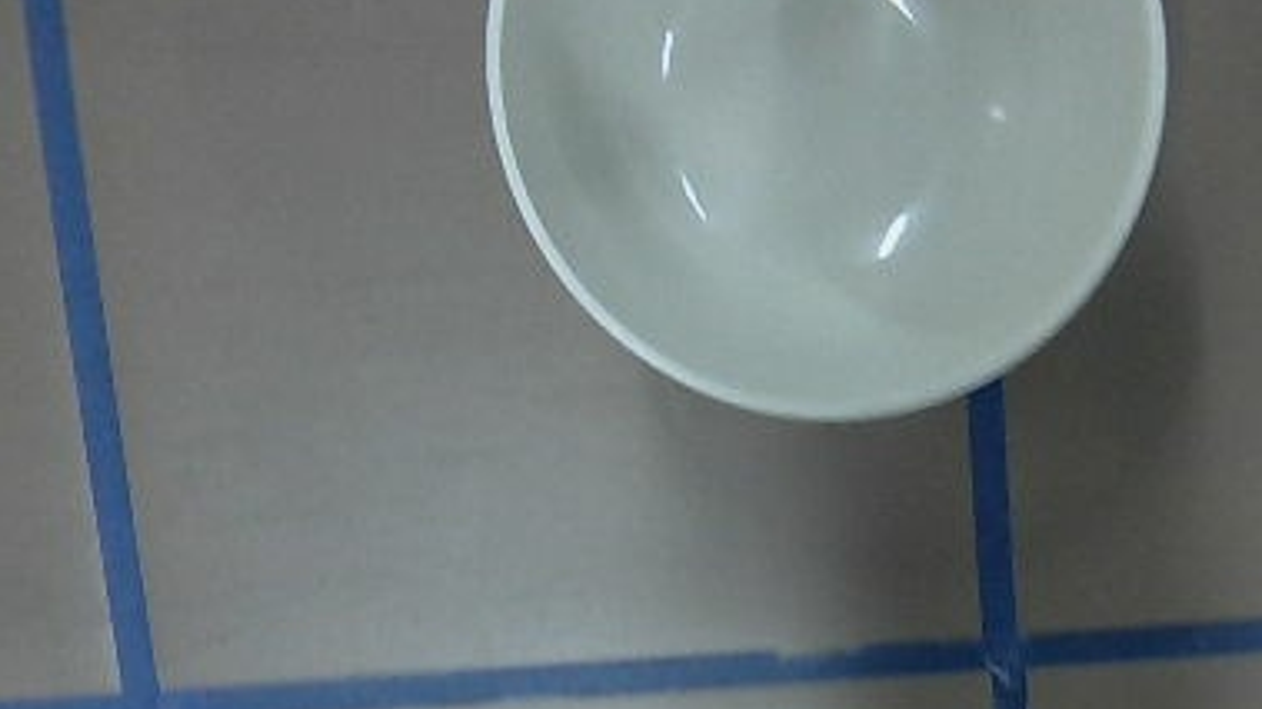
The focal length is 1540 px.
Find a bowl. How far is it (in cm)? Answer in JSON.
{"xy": [827, 31], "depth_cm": 40.8}
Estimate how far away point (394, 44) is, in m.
0.401
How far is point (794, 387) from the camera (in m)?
0.364
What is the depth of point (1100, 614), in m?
0.431
